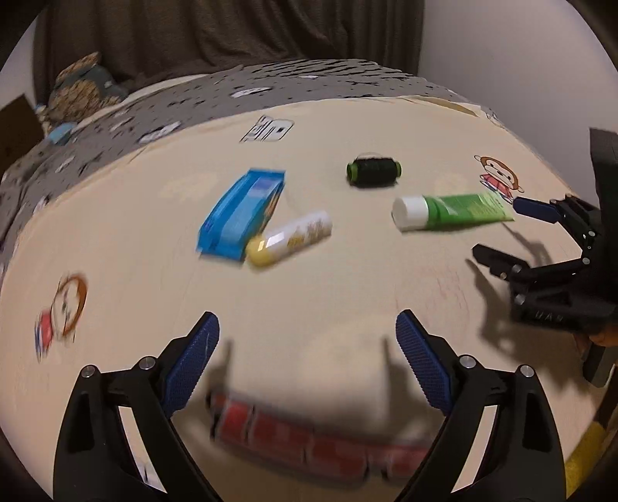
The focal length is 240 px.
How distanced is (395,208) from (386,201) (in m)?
0.021

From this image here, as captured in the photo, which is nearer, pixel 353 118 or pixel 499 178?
pixel 499 178

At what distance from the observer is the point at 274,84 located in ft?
1.558

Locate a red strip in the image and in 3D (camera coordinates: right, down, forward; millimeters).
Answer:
[320, 444], at (6, 104, 95)

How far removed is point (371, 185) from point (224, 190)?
14.7 centimetres

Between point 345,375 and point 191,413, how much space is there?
0.095 m

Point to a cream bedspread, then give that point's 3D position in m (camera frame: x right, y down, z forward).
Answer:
(347, 293), at (0.025, 0.030, 0.155)

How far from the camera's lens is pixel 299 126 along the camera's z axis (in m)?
0.306

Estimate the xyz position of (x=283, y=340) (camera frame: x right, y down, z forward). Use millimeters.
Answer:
(-16, 55, 135)

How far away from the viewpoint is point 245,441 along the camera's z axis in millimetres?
95

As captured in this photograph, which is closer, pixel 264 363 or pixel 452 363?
pixel 452 363

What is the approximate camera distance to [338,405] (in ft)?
0.362

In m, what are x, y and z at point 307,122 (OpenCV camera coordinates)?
(-0.003, -0.185, 0.315)

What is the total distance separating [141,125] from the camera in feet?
1.285

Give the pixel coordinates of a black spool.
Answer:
(372,173)

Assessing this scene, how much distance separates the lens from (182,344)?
0.266ft

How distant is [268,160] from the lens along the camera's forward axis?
0.831ft

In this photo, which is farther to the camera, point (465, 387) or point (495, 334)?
point (495, 334)

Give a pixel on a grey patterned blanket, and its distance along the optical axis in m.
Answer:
(231, 96), 0.430 m

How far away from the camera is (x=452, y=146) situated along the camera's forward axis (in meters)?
0.295

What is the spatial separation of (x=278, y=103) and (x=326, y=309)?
38.5 cm

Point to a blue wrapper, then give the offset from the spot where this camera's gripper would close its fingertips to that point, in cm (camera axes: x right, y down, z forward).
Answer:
(241, 214), offset (-5.2, -6.1, 4.4)

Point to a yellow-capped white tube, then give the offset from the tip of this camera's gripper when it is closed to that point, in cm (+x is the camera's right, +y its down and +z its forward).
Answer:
(289, 239), offset (-1.4, -4.1, 3.5)
